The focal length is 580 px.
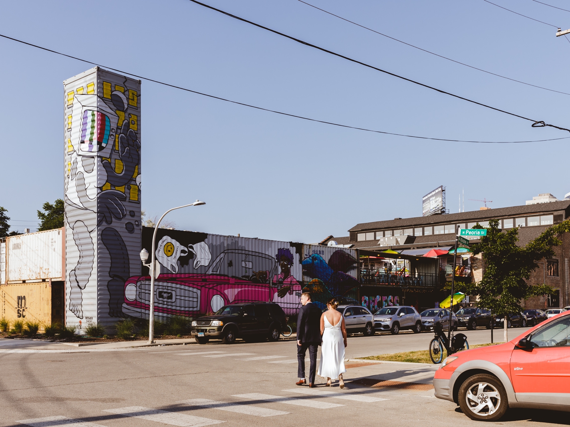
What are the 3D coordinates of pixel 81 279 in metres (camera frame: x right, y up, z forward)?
(-10.00, -3.23, 28.68)

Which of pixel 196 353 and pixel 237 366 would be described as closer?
pixel 237 366

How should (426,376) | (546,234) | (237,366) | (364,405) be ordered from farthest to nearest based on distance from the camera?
(546,234)
(237,366)
(426,376)
(364,405)

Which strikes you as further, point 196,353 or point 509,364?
point 196,353

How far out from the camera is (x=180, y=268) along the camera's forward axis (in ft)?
105

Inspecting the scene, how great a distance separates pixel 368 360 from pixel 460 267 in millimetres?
37034

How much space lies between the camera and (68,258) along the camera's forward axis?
29584 mm

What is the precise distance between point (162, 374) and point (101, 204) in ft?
55.3

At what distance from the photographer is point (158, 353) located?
19759 mm

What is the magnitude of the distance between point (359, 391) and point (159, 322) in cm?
1998

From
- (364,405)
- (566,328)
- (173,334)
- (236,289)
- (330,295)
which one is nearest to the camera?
(566,328)

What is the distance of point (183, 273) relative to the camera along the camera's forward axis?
3219 centimetres

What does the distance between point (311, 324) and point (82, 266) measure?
20371 millimetres

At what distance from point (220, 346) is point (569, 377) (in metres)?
17.3

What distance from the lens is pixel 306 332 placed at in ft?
37.1

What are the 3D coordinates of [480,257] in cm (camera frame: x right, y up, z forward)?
(1851, -422, 5550)

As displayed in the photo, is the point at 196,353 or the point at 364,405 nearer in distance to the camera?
the point at 364,405

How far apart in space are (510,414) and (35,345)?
20.2 m

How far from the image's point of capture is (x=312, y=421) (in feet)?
26.2

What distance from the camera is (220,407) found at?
9.06 meters

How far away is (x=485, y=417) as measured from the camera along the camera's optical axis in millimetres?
8030

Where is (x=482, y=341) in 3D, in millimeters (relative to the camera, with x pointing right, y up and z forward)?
(8112, -5273, 23980)

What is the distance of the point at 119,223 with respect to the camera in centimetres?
2902
